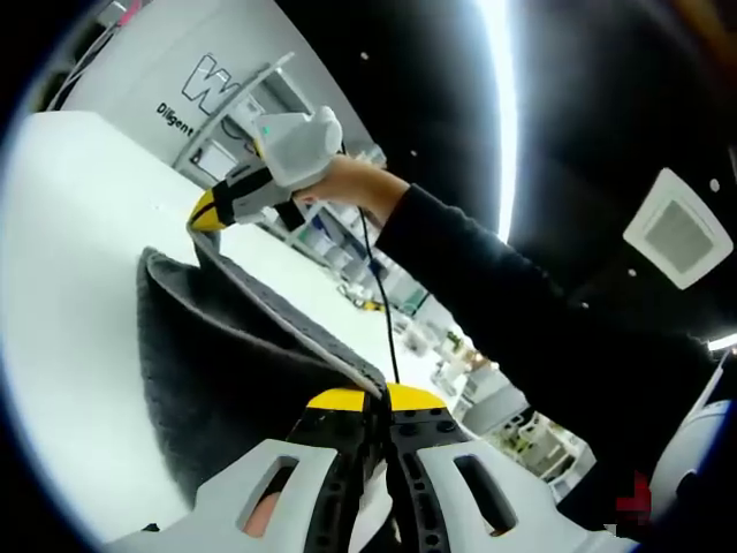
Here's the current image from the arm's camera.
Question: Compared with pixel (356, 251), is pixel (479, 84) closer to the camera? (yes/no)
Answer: yes

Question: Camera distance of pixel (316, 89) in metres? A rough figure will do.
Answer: 2.3 m

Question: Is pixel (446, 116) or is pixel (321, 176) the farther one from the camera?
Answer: pixel (446, 116)

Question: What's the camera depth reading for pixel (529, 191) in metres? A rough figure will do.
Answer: 2.5 m

